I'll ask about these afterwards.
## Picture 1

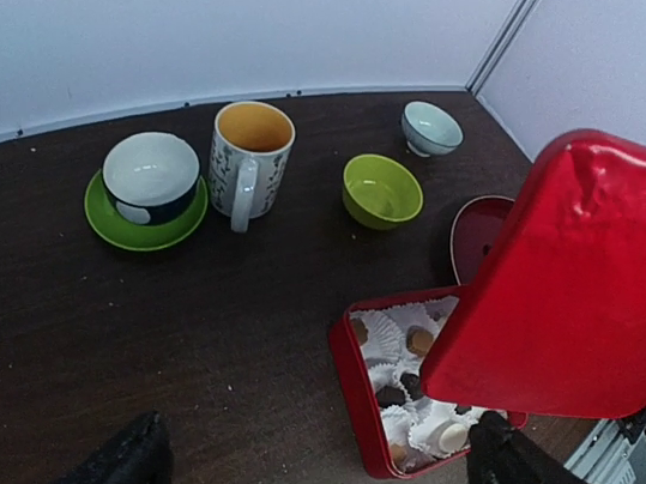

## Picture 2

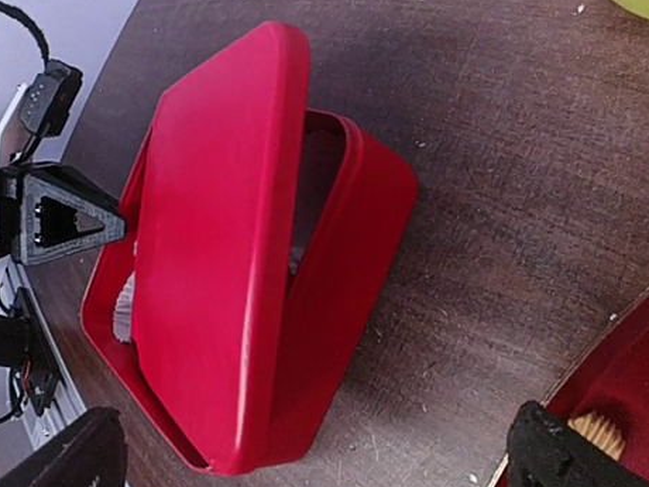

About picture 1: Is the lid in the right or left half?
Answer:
right
